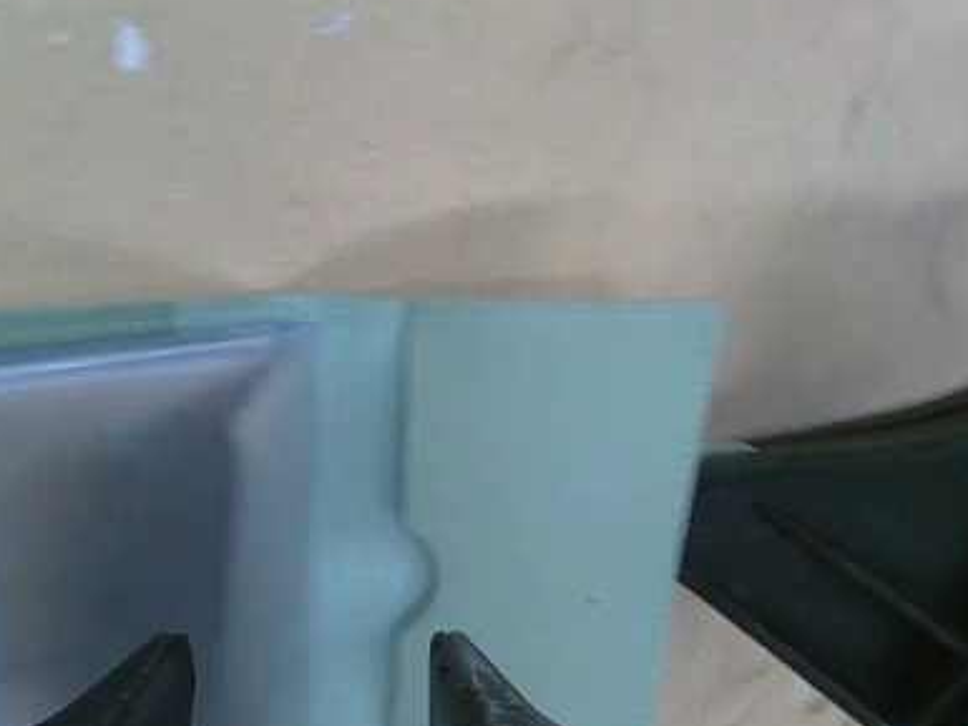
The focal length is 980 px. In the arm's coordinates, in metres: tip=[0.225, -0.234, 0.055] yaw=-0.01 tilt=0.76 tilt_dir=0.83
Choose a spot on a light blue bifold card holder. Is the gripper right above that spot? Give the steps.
Light blue bifold card holder: pixel (302, 483)
Spot straight below the gripper: (207, 578)
Error right in the picture: about 0.021 m
Error up in the picture: about 0.014 m
Picture right, in the arm's axes = (cos(yaw), sin(yaw)) = (cos(-0.01), sin(-0.01)) = (1.000, -0.010)
Picture up, in the arm's axes = (-sin(yaw), cos(yaw)) = (0.010, 1.000)
Move = error right * picture right + error up * picture up = 0.021 * (1.000, -0.010) + 0.014 * (0.010, 1.000) = (0.021, 0.014) m
New position = tip + move = (0.225, -0.234) + (0.021, 0.014) = (0.246, -0.220) m
Length of the move = sqrt(0.021^2 + 0.014^2) = 0.025 m
Lined up (within 0.02 m)? 0.025 >= 0.02, so no
